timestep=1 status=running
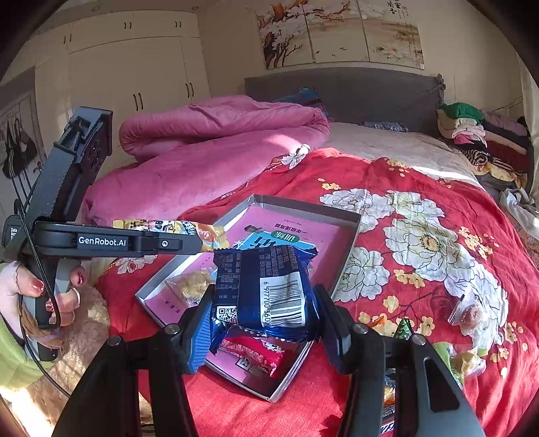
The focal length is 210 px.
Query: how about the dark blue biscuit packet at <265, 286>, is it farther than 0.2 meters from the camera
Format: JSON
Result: {"estimate": false}
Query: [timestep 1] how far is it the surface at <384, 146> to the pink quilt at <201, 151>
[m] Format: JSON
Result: {"estimate_m": 0.841}
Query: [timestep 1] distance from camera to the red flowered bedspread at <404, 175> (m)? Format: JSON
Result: {"estimate_m": 0.482}
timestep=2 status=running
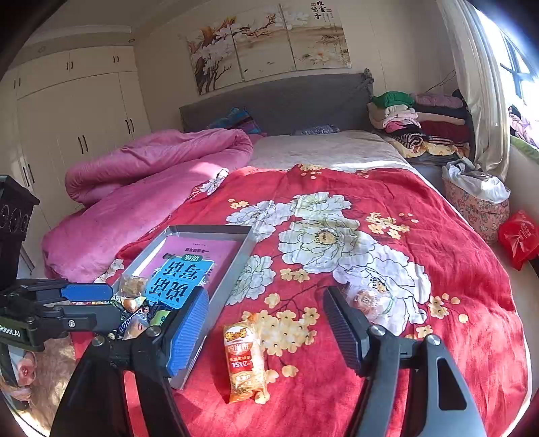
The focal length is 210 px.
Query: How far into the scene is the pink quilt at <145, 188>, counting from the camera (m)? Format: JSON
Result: {"estimate_m": 0.627}
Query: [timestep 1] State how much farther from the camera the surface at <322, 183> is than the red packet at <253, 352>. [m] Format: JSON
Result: {"estimate_m": 0.312}
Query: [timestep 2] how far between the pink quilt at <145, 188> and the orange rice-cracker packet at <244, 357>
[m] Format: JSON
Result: {"estimate_m": 0.666}
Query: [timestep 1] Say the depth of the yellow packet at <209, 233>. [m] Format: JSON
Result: {"estimate_m": 0.195}
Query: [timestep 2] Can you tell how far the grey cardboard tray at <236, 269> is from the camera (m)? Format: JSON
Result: {"estimate_m": 0.320}
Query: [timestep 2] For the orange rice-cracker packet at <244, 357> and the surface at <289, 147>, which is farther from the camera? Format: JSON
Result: {"estimate": "surface at <289, 147>"}
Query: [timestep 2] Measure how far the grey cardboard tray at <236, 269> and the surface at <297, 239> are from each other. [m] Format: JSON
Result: {"estimate_m": 0.125}
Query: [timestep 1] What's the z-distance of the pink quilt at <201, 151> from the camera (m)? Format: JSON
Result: {"estimate_m": 0.601}
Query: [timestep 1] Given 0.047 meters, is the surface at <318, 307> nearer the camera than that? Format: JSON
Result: {"estimate": false}
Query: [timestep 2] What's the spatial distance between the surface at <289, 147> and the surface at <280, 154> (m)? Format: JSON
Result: {"estimate_m": 0.192}
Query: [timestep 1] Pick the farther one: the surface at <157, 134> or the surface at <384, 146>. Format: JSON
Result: {"estimate": "surface at <384, 146>"}
